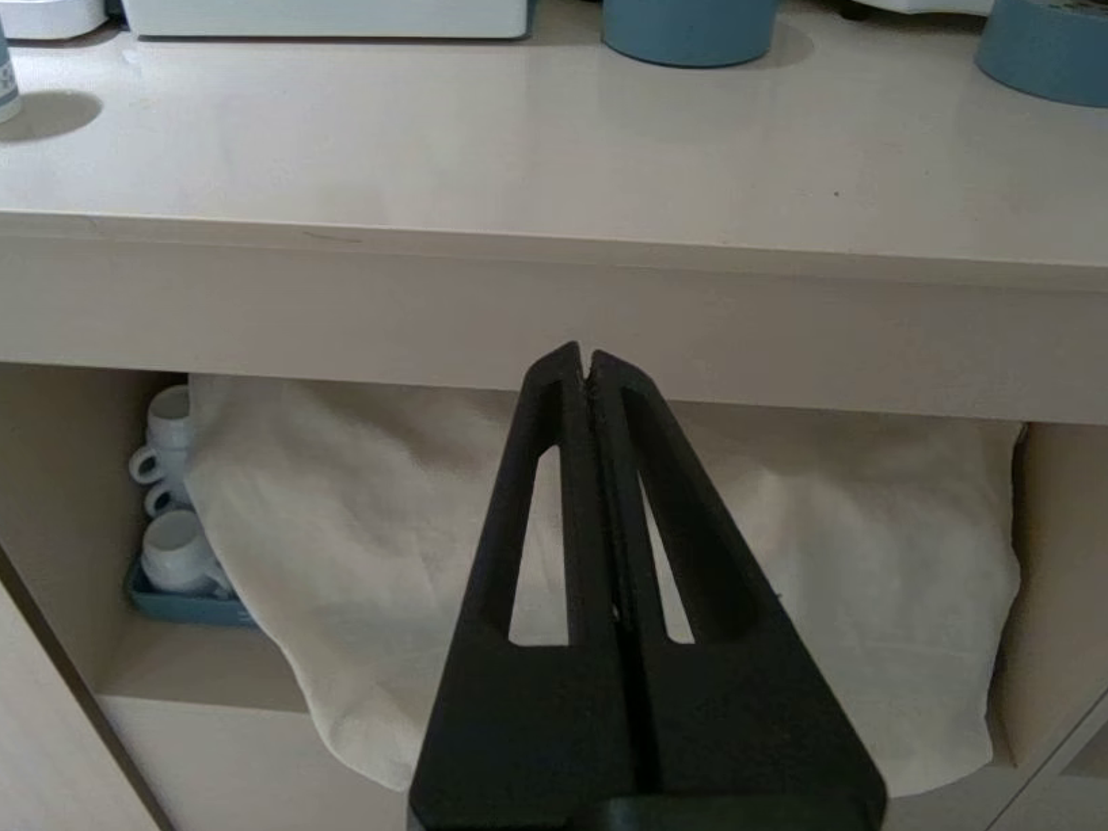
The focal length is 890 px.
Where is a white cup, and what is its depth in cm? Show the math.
Pixel: (179, 563)
Edge pixels: (157, 517), (195, 594)
Apparent span = sqrt((195 - 157)**2 + (594 - 517)**2) = 86 px
Actual span ~ 7.9 cm
Depth = focal length * actual span / apparent span = 890 * 7.9 / 86 = 81.8 cm
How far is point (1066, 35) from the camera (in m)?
0.522
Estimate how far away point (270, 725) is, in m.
0.782
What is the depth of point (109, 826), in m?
0.936
